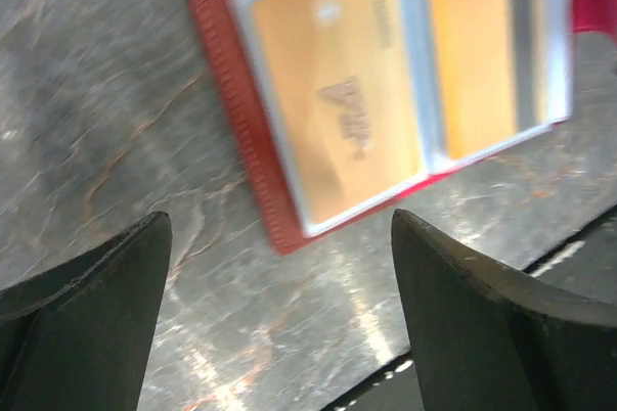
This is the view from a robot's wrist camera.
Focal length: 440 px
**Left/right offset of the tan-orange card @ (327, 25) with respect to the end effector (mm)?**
17 mm to the right

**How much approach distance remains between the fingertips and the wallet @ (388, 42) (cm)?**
approximately 5.4 cm

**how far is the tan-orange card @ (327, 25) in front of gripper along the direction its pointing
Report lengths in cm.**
approximately 5.0 cm

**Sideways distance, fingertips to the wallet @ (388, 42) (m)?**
0.039 m to the right

